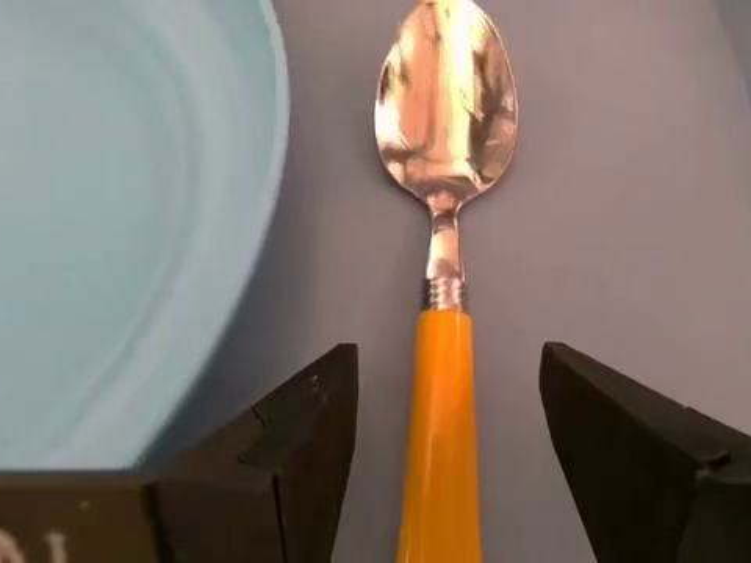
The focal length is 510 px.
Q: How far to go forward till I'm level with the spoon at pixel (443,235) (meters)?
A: Approximately 0.036 meters
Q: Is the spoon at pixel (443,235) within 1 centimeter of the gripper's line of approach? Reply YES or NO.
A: NO
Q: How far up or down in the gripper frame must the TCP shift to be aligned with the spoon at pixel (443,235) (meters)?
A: Up: 0.022 meters
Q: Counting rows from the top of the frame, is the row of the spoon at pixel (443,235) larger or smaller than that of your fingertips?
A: Smaller
